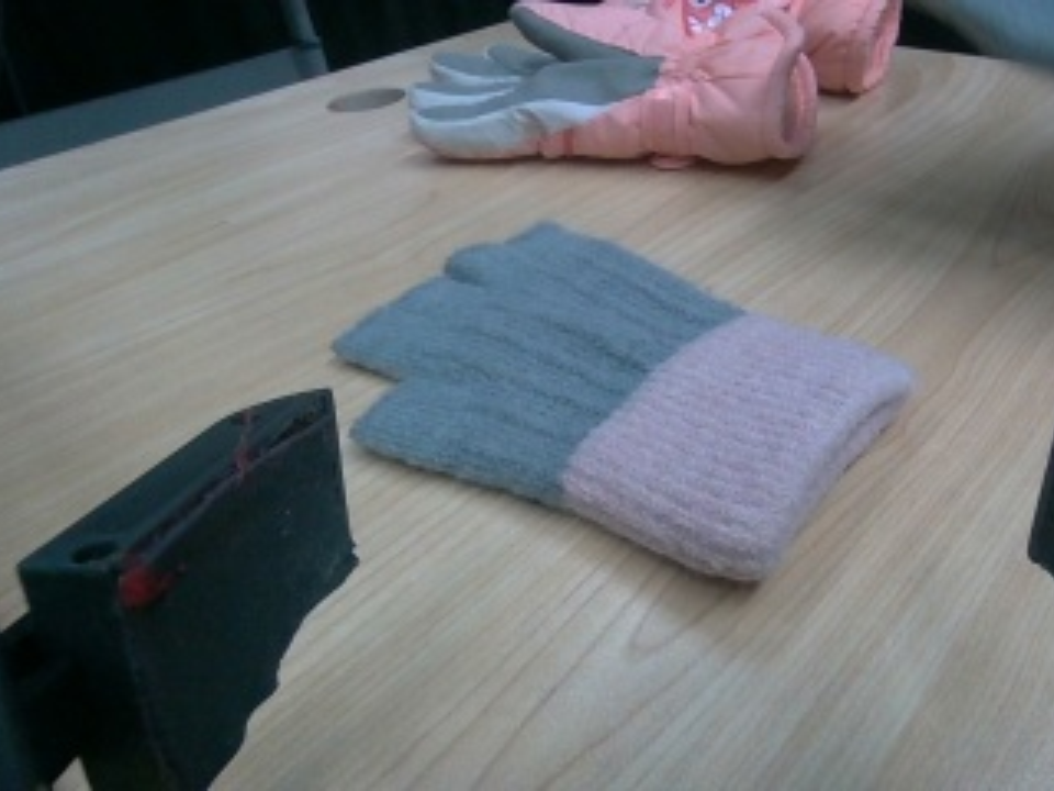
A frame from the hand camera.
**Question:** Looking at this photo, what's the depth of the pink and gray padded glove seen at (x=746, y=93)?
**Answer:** The camera is 11.4 in from the pink and gray padded glove seen at (x=746, y=93).

